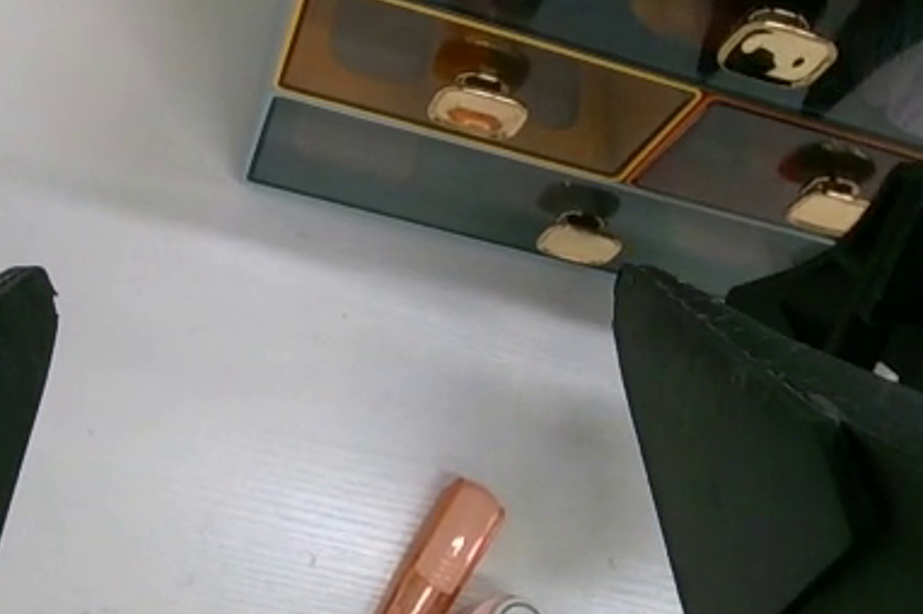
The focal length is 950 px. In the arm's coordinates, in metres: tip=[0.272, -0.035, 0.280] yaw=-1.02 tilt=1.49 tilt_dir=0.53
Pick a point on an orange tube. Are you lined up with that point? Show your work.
Orange tube: pixel (431, 569)
Going straight down, the gripper lands at: (158, 602)
Offset right in the picture ~ 0.109 m
Offset up in the picture ~ 0.015 m
Picture right, in the arm's axes = (cos(yaw), sin(yaw)) = (cos(-1.02), sin(-1.02)) = (0.523, -0.852)
Picture up, in the arm's axes = (-sin(yaw), cos(yaw)) = (0.852, 0.523)
Move = offset right * picture right + offset up * picture up = 0.109 * (0.523, -0.852) + 0.015 * (0.852, 0.523) = (0.070, -0.085) m
Goal = tip + move = (0.272, -0.035) + (0.070, -0.085) = (0.342, -0.120) m
Distance to move = sqrt(0.070**2 + (-0.085)**2) = 0.110 m
Lined up (within 0.02 m)? 0.110 >= 0.02, so no
